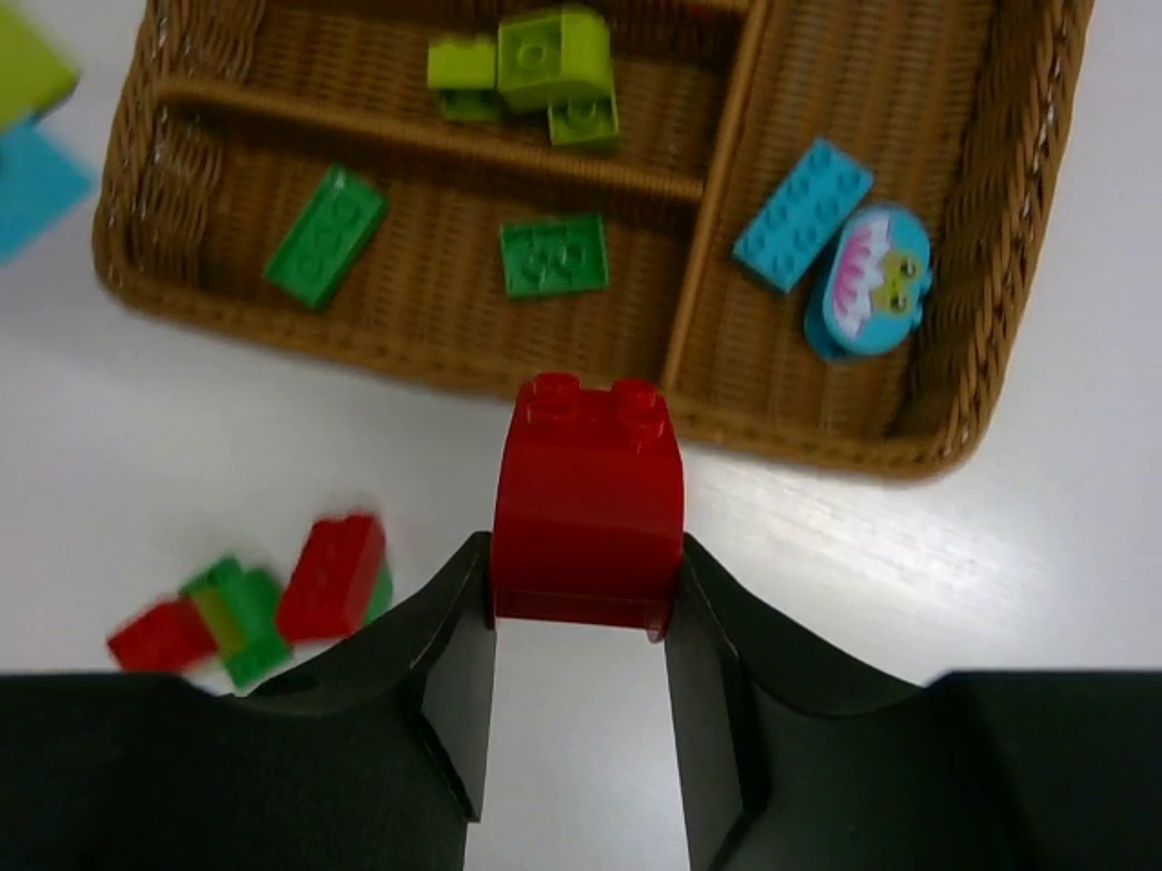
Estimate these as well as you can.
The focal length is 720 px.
Prompt: Would cropping away the right half of the photo leave the cyan lego located at (825, 185) in it?
Response: No.

Prompt: If the tray located at (251, 95) gets towed away from the middle of the image, which side goes last, left or right?
Response: Right.

Prompt: Were the green brick located at (340, 216) swapped with the cyan lego located at (825, 185), would the green brick located at (340, 216) move toward the right side of the frame?
Response: Yes.

